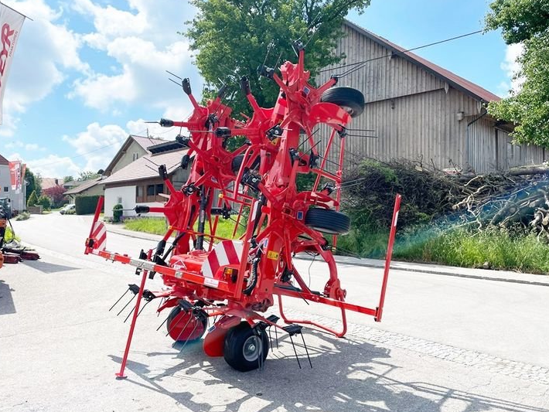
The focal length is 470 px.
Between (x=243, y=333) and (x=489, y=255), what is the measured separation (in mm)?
10964

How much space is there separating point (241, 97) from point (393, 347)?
1602 cm

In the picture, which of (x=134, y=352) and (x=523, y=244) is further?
(x=523, y=244)

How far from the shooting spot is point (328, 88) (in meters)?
5.67

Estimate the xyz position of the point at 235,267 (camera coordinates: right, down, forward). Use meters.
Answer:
(-0.38, 0.59, 4.62)

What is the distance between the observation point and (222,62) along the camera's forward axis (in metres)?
20.3

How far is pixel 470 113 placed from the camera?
63.0ft

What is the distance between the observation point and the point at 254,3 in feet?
68.9

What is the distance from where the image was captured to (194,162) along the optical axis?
629cm

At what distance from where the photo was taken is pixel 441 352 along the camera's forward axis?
562 cm

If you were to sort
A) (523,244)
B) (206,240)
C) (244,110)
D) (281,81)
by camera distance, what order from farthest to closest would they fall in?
(244,110) → (523,244) → (206,240) → (281,81)

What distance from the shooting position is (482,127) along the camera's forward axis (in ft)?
66.4

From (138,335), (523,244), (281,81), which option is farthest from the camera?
(523,244)

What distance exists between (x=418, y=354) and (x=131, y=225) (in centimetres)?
2659

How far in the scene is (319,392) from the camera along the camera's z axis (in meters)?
4.35

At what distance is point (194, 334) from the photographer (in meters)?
5.71

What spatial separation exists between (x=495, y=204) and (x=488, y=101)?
556 centimetres

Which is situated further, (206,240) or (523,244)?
(523,244)

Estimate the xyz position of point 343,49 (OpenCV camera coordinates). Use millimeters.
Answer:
(3447, -7830, 23618)

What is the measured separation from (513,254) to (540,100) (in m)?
4.44

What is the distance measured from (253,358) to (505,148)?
2025cm

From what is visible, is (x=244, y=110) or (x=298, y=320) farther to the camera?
(x=244, y=110)

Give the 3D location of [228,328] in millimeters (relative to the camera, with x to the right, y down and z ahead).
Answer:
(-460, 1225, 4743)
